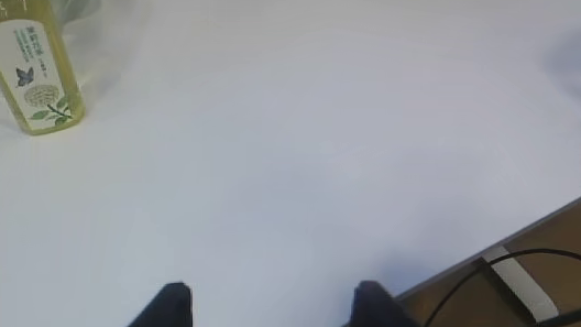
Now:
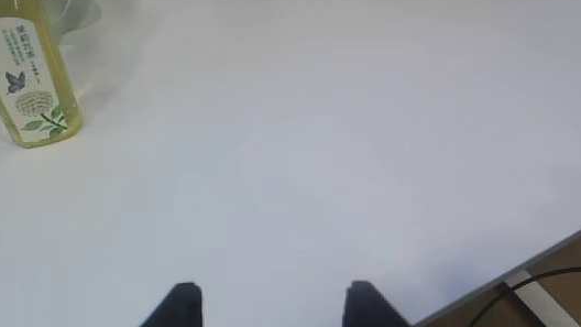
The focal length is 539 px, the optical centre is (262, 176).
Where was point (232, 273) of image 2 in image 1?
[224, 255]
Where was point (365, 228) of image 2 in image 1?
[345, 215]
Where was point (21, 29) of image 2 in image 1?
[31, 29]
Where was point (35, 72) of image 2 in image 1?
[43, 67]
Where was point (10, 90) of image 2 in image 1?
[19, 84]
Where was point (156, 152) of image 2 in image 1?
[155, 141]
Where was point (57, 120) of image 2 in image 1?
[62, 110]
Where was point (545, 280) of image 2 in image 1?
[519, 257]
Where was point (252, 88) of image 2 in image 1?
[244, 80]
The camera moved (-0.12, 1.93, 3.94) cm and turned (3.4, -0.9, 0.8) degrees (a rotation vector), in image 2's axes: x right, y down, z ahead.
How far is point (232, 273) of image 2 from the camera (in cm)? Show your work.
Match in image 1: (224, 255)
Lens distortion: small
Without the rotation = (224, 255) rotated by (-3.4, 0.9, -0.8) degrees = (233, 288)
Parallax in y = 288 - 273 = 15 px
Pixels from centre = 288 - 176 = 112 px
Depth = (focal length * move down - pixels from centre * move ahead) / parallax = (539 * 1.93 - 112 * 3.94) / 15 = (1040.27 - 441.28) / 15 = 598.99 / 15 = 39.9 cm
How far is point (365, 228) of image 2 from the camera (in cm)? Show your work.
Match in image 1: (345, 215)
Lens distortion: small
Without the rotation = (345, 215) rotated by (-3.4, 0.9, -0.8) degrees = (355, 246)
Parallax in y = 246 - 228 = 18 px
Pixels from centre = 246 - 176 = 70 px
Depth = (focal length * move down - pixels from centre * move ahead) / parallax = (539 * 1.93 - 70 * 3.94) / 18 = (1040.27 - 275.8) / 18 = 764.47 / 18 = 42.5 cm
